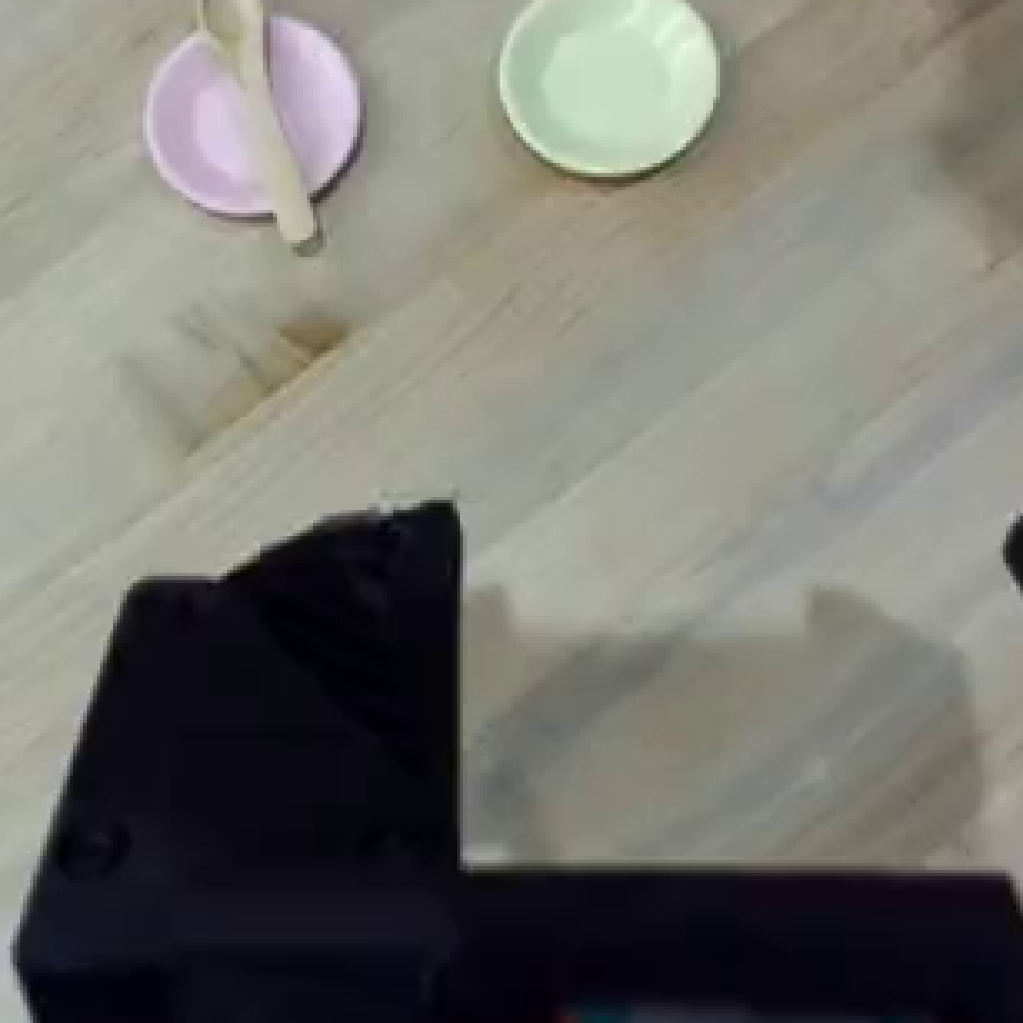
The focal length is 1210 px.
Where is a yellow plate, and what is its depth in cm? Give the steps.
Position in the image: (611, 48)
Opposite edges: (501, 74), (718, 74)
Size in the image = 718 - 501 = 217 px
Actual size: about 7.8 cm
Distance = focal length * actual size / size in the image = 1210 * 7.8 / 217 = 43.5 cm
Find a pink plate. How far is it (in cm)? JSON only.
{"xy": [194, 104], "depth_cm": 45.1}
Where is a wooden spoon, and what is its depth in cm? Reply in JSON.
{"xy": [231, 8], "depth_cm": 46.3}
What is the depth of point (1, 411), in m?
0.435
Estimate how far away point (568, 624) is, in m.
0.409
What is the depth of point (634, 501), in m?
0.417
